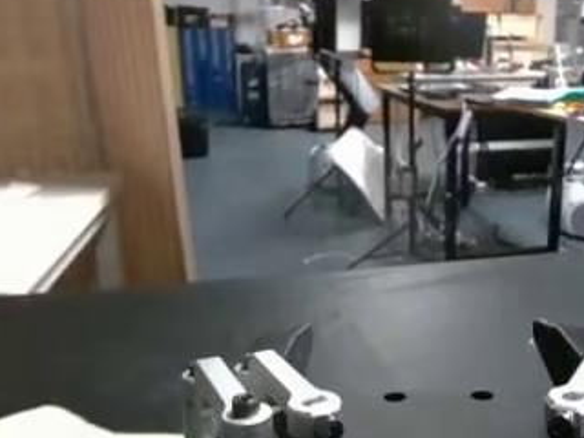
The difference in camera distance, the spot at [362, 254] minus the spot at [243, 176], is -1.64 m.
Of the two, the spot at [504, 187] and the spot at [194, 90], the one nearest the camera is the spot at [504, 187].
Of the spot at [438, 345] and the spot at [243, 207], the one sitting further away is the spot at [243, 207].
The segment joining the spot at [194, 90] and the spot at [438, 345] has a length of 7.51 m.
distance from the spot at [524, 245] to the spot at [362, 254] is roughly 0.81 m
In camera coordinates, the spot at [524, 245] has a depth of 2.85 m.
